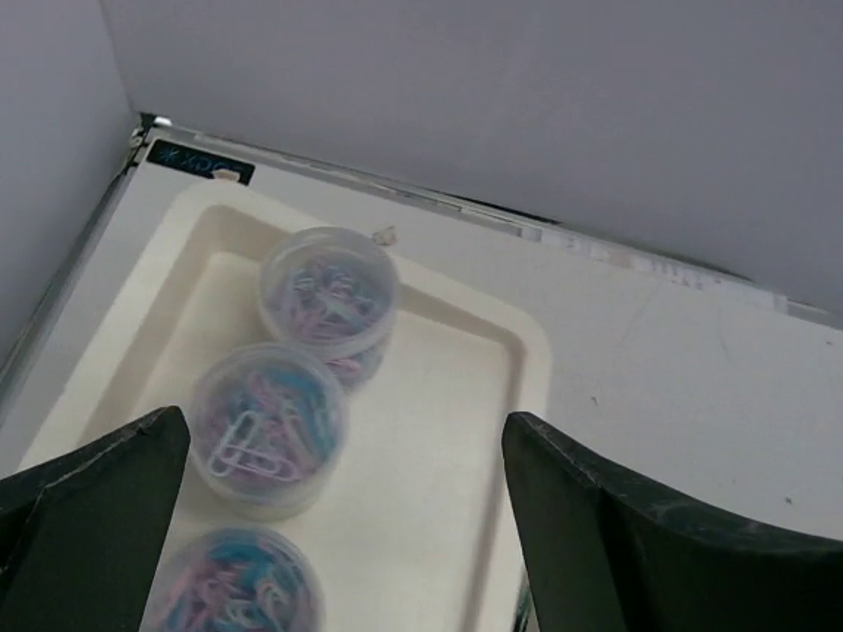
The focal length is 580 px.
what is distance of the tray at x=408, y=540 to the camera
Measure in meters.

approx. 0.252 m

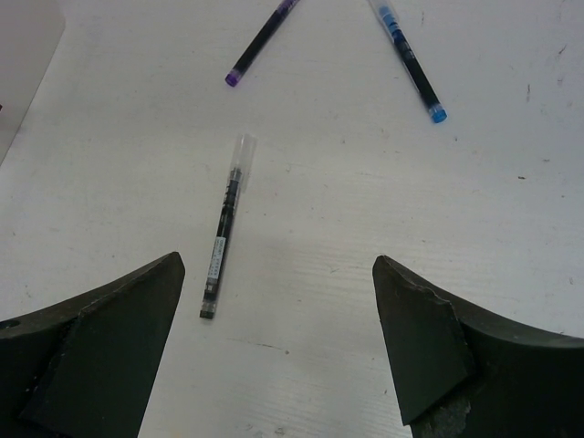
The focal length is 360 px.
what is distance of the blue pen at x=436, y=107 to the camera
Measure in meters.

approx. 0.262 m

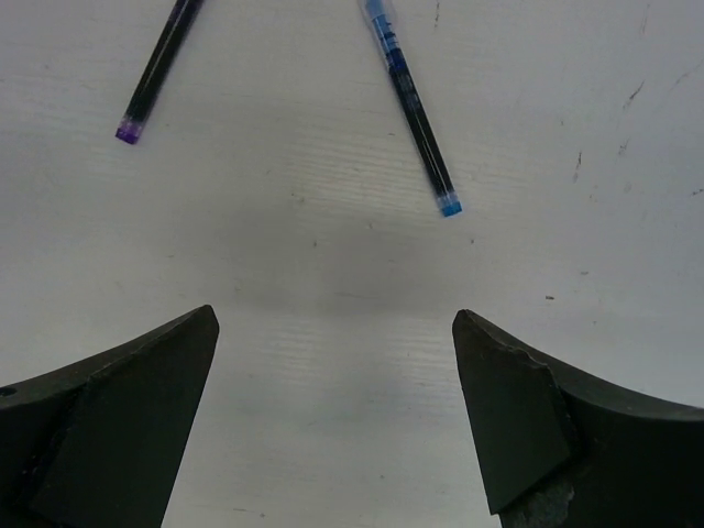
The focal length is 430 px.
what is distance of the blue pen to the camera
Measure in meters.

approx. 0.210 m

